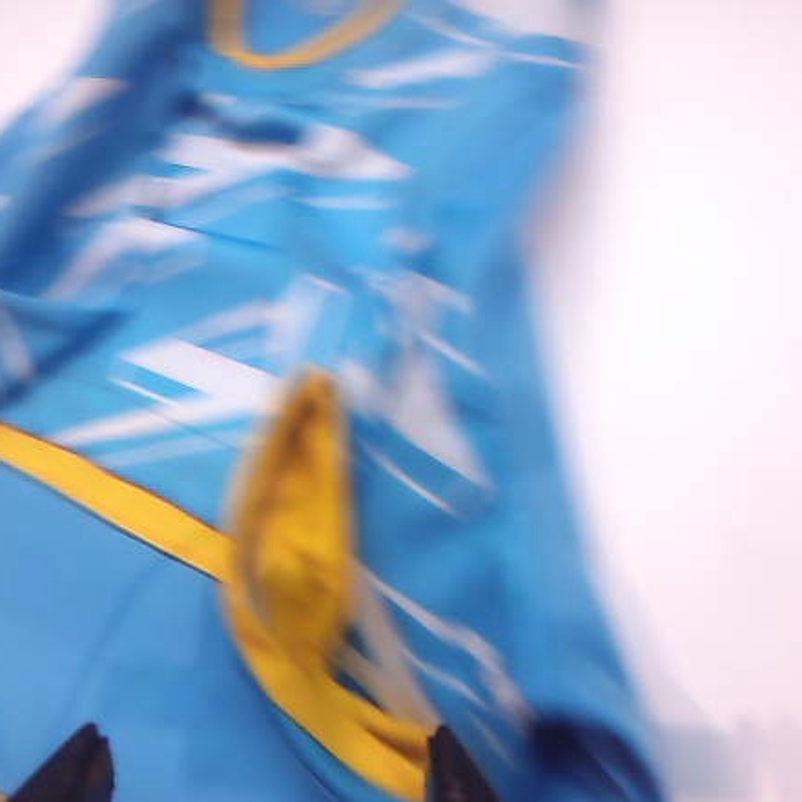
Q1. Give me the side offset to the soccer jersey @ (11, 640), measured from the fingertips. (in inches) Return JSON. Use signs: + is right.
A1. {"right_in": -4.9}

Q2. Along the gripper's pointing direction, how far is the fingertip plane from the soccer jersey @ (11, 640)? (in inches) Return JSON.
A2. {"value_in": 6.6}

